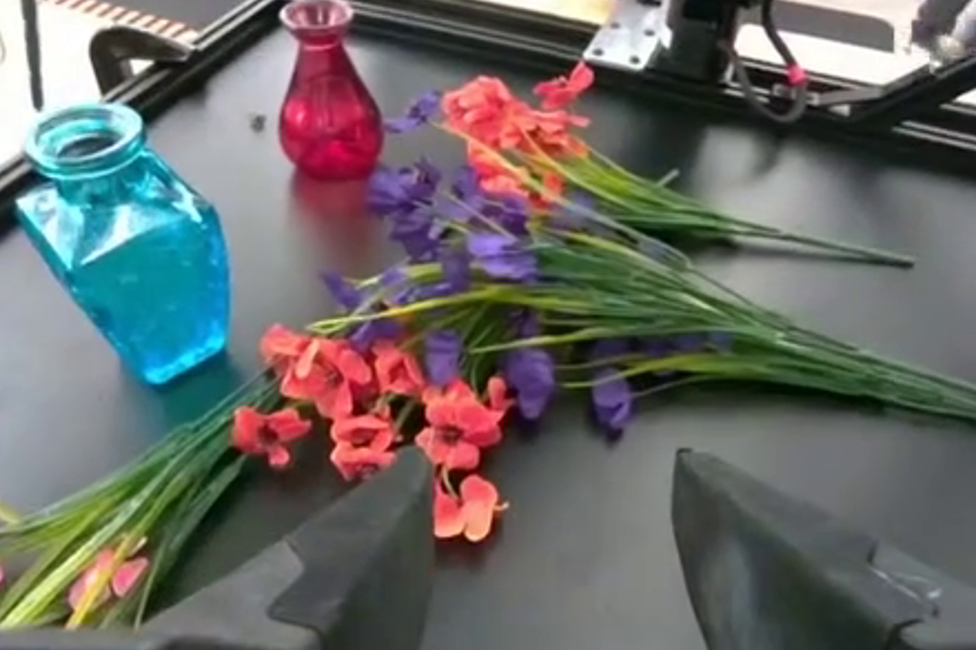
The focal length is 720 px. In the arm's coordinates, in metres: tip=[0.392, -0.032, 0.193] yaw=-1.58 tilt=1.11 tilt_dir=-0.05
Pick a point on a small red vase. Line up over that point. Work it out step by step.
Small red vase: at (327, 100)
Where the gripper would land: below the image
Gap right in the image: about -0.106 m
Gap up in the image: about 0.366 m
Image right, in the arm's axes = (cos(yaw), sin(yaw)) = (cos(-1.58), sin(-1.58)) = (-0.009, -1.000)
Image up, in the arm's axes = (-sin(yaw), cos(yaw)) = (1.000, -0.009)
Move = gap right * image right + gap up * image up = -0.106 * (-0.009, -1.000) + 0.366 * (1.000, -0.009) = (0.367, 0.103) m
Goal = tip + move = (0.392, -0.032) + (0.367, 0.103) = (0.759, 0.071) m
Distance to move = sqrt(0.367^2 + 0.103^2) = 0.381 m
Lined up before the move (within 0.02 m)? 0.381 >= 0.02, so no
